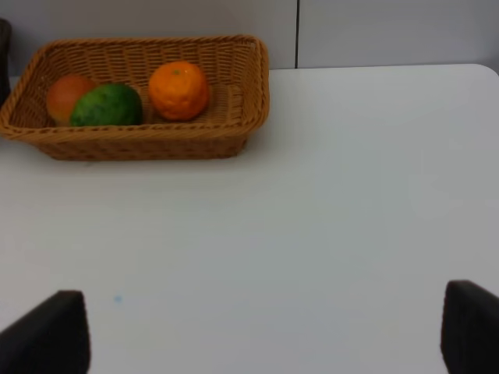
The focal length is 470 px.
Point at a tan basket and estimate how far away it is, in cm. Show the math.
Pixel: (149, 140)
Edges: (5, 102), (269, 96)
Size in pixels = √((269 − 5)² + (102 − 96)²) = 264 px
Actual size ≈ 29.0 cm
Depth = focal length × actual size ÷ size in pixels = 470 × 29.0 ÷ 264 = 51.6 cm
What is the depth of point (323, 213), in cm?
48.8
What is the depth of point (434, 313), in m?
0.408
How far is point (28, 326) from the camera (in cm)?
9.2
